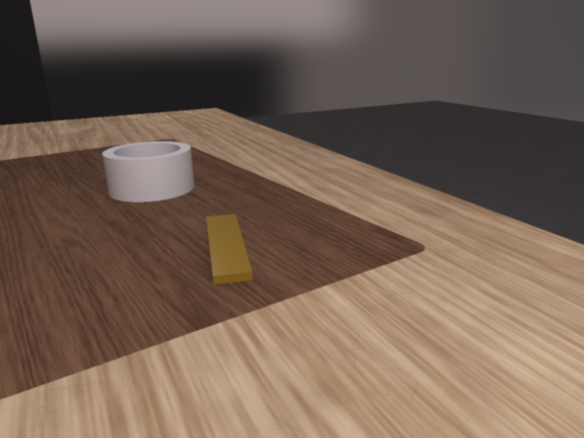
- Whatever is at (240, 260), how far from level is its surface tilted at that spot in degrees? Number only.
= 0
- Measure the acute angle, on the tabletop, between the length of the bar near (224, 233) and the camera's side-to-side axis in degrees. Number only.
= 78
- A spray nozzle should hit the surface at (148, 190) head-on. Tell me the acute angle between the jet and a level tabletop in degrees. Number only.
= 0
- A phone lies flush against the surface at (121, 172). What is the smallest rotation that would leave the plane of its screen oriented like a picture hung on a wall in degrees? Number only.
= 0
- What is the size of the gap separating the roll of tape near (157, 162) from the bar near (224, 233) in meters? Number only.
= 0.097
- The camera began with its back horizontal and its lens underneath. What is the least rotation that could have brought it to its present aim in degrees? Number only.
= 69
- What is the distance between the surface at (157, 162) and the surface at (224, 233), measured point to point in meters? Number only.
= 0.151
